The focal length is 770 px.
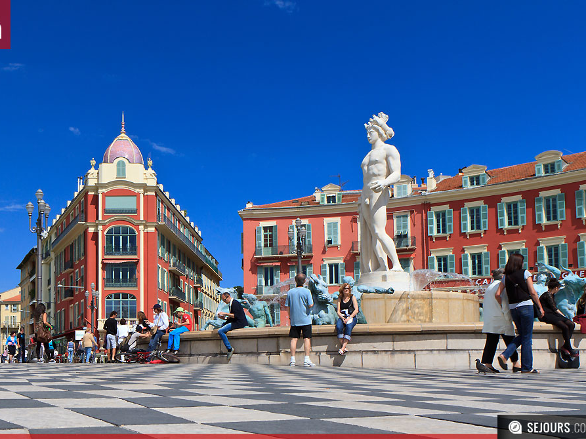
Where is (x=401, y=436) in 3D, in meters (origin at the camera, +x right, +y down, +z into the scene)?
(0.44, 0.89, 3.14)

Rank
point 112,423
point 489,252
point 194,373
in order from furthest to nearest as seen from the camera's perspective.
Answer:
point 489,252
point 194,373
point 112,423

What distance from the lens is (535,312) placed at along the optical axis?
9720 mm

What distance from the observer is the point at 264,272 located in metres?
56.6

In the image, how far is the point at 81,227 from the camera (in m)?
60.3

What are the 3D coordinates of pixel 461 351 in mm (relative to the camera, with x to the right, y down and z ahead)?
(2761, 2165, 12547)

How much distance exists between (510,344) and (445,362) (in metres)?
3.06

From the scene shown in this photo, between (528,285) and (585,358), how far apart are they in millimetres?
4706

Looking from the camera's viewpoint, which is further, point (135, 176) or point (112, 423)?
point (135, 176)

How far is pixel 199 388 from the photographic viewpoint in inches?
250

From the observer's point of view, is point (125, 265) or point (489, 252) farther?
point (125, 265)

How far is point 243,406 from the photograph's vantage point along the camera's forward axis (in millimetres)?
4437

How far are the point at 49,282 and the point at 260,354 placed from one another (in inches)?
2678

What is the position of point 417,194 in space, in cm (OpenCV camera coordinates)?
(883, -180, 5453)

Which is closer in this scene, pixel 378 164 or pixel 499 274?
pixel 499 274

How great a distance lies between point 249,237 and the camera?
189ft

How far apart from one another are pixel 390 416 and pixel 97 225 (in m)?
57.3

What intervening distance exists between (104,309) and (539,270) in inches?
1250

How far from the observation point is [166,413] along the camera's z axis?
3928 mm

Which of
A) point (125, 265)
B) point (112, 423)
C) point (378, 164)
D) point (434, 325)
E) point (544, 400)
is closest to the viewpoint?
point (112, 423)

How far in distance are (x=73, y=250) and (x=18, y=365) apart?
4951 centimetres

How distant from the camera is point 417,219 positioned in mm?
53495

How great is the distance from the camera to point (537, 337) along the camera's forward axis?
1275cm
